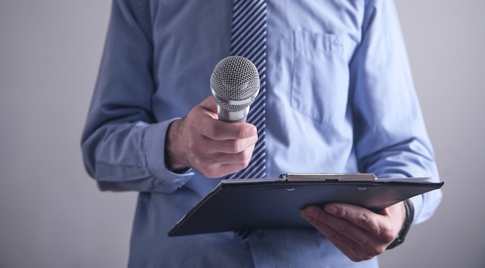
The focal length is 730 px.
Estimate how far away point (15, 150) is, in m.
1.380
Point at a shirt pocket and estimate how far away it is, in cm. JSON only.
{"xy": [320, 75], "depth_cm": 103.7}
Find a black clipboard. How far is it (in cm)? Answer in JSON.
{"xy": [291, 199], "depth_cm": 82.0}
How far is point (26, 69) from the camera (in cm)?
136.9
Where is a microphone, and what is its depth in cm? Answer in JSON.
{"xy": [235, 87], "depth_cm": 75.3}
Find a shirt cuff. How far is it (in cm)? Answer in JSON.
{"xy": [159, 158], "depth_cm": 97.0}
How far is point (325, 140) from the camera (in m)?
1.034
